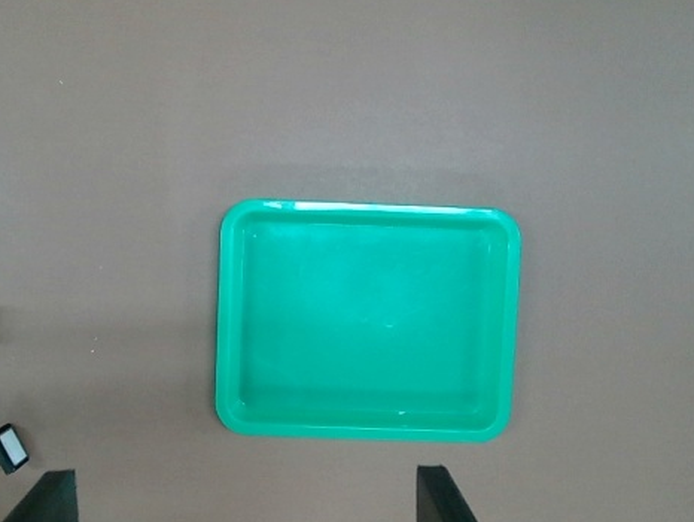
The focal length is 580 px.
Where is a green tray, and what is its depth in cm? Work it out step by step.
Pixel: (368, 313)
Opposite edges: (219, 315), (514, 326)
Size in the image = sqrt((514 - 219)^2 + (326 - 315)^2) = 295 px
Actual size ≈ 33.0 cm
Distance = focal length * actual size / size in the image = 580 * 33.0 / 295 = 64.9 cm
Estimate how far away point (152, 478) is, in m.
0.677
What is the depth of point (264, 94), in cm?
65.0
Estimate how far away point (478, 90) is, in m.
0.650
